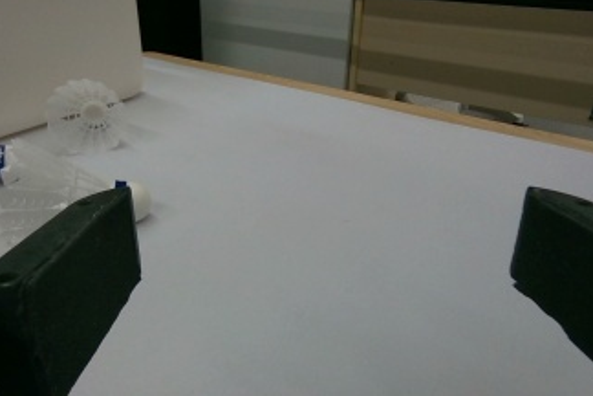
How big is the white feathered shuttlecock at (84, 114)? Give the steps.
Real size ≈ 6.1 cm
Endpoints: (82, 79), (87, 151)
Size in pixels = √((87 − 82)² + (151 − 79)²) = 72 px
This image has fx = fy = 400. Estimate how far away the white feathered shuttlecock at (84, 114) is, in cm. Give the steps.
Distance = focal length × real size / size in pixels = 400 × 6.1 / 72 = 33.9 cm
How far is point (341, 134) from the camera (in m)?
0.384
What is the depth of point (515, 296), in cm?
20.2
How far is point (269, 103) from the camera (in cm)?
46.0
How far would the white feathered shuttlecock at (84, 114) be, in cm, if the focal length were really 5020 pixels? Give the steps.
Distance = focal length × real size / size in pixels = 5020 × 6.1 / 72 = 425.3 cm
